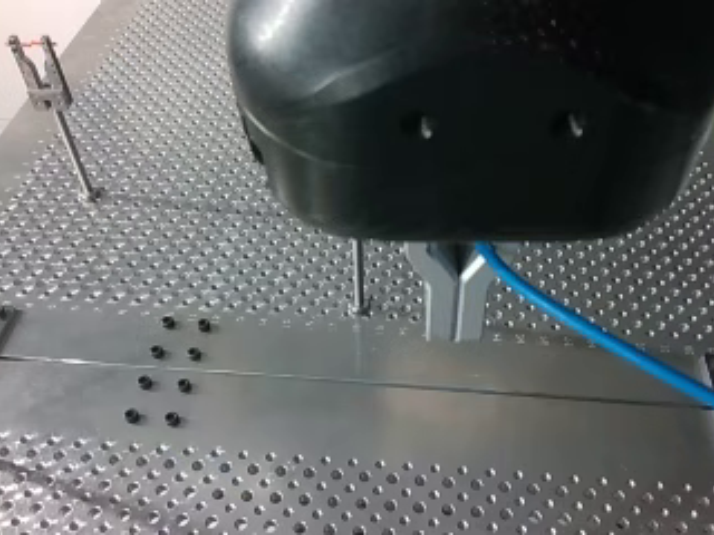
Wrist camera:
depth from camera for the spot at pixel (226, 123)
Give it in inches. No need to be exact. 31
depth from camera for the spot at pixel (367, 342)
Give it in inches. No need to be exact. 22
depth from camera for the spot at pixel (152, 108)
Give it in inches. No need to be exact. 32
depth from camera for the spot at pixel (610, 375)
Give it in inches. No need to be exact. 21
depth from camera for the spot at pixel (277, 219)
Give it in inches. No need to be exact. 26
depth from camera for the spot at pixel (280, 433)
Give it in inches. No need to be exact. 20
